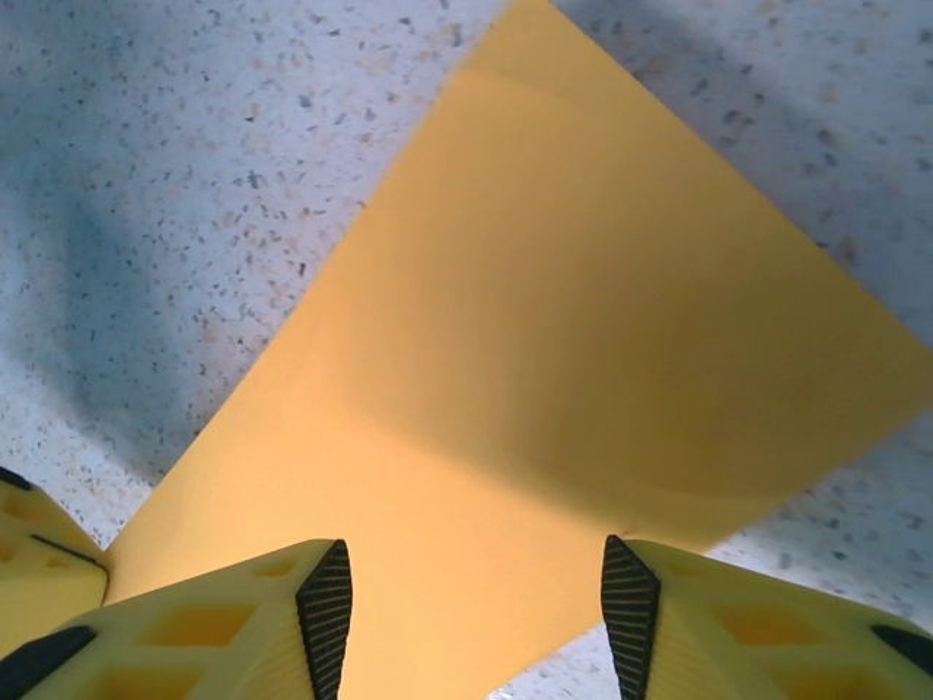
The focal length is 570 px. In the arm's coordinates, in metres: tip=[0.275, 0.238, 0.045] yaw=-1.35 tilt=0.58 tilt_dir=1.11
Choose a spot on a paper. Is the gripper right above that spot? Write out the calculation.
Paper: at (569, 339)
Spot straight below the gripper: (551, 498)
Offset right in the picture ≈ 0.004 m
Offset up in the picture ≈ 0.035 m
Picture right, in the arm's axes = (cos(yaw), sin(yaw)) = (cos(-1.35), sin(-1.35)) = (0.219, -0.976)
Picture up, in the arm's axes = (-sin(yaw), cos(yaw)) = (0.976, 0.219)
Move = offset right · picture right + offset up · picture up = 0.004 · (0.219, -0.976) + 0.035 · (0.976, 0.219) = (0.035, 0.004) m
Goal = tip + move = (0.275, 0.238) + (0.035, 0.004) = (0.310, 0.242) m
Distance to move = √(0.035² + 0.004²) = 0.035 m
Lined up (within 0.02 m)? 0.035 ≥ 0.02, so no
